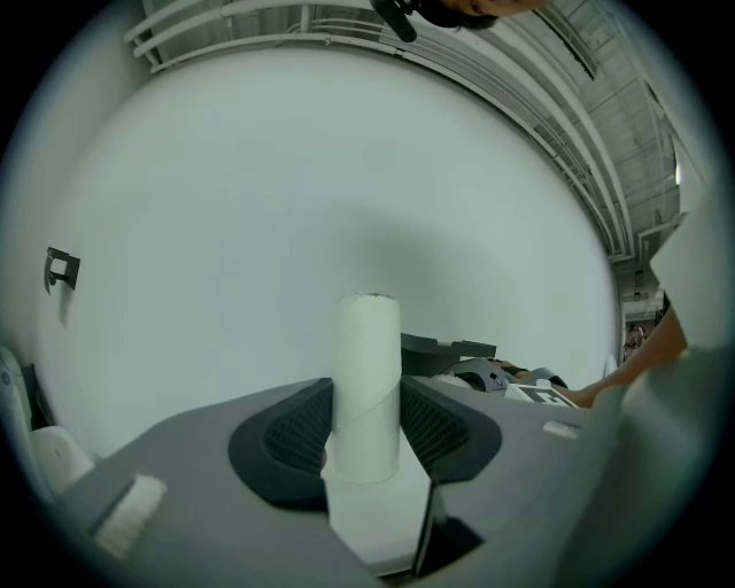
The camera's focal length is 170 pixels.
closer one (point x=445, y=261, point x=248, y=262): point x=248, y=262
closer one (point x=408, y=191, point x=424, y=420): point x=424, y=420
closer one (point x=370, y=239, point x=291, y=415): point x=291, y=415
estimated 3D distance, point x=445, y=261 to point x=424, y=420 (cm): 32.7
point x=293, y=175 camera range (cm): 29.3
